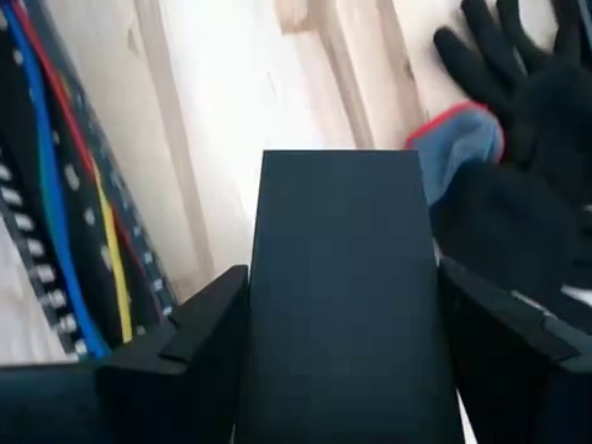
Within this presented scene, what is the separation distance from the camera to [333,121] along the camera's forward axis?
27.0 cm

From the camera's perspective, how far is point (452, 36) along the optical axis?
0.28 metres

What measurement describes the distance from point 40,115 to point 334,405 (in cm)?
20.4

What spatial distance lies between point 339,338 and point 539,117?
0.869 feet

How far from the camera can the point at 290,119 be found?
0.26m

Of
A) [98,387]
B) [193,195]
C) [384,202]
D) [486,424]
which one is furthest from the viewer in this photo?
[193,195]

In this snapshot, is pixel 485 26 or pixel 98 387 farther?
pixel 485 26

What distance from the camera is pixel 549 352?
0.06 metres

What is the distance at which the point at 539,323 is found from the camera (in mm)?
71

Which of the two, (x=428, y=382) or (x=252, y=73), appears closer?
(x=428, y=382)

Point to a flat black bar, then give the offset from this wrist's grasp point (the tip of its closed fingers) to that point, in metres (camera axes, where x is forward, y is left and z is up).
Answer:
[341,296], offset (-0.012, 0.003, 0.001)

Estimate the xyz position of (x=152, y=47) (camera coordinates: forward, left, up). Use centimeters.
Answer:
(24.9, 8.9, 10.8)

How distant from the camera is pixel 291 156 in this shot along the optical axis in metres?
0.12

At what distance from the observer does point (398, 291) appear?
97mm

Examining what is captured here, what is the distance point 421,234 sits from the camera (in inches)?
4.17

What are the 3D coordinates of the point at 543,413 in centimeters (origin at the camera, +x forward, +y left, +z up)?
(6.3, -4.0, -3.1)

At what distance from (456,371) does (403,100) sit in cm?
23.1

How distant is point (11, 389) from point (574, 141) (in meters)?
0.33

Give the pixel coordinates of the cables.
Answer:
(52,211)
